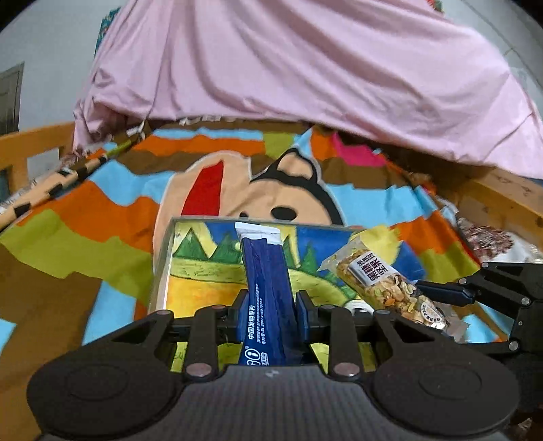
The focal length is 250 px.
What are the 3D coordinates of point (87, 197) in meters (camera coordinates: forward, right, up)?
(0.264, -0.245, 0.050)

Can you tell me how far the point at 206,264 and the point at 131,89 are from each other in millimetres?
501

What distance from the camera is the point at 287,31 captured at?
498 millimetres

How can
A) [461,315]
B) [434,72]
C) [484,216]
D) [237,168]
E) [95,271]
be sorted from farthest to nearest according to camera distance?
[484,216]
[434,72]
[237,168]
[461,315]
[95,271]

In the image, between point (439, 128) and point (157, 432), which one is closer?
point (157, 432)

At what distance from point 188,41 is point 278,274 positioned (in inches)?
28.20

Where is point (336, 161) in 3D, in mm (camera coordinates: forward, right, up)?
(465, 123, 143)

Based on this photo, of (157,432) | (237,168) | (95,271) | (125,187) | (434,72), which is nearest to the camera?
(157,432)

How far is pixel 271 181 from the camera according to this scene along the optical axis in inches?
15.50

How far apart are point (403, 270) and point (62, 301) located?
41.9 cm

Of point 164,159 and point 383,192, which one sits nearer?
point 164,159

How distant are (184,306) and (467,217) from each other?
0.773m

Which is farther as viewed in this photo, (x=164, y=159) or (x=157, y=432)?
(x=164, y=159)

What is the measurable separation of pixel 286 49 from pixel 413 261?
0.571 metres

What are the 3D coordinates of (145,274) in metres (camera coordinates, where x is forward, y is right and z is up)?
(0.246, -0.138, -0.043)

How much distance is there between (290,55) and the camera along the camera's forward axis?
516 mm

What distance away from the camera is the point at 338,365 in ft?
0.198

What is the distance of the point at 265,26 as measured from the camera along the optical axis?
50.0 cm

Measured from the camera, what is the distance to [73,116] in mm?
485

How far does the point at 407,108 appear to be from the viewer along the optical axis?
19.54 inches

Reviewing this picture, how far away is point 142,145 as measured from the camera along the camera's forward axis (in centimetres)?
41.5

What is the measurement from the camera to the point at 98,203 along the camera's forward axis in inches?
11.01

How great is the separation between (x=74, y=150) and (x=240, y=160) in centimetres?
40.1
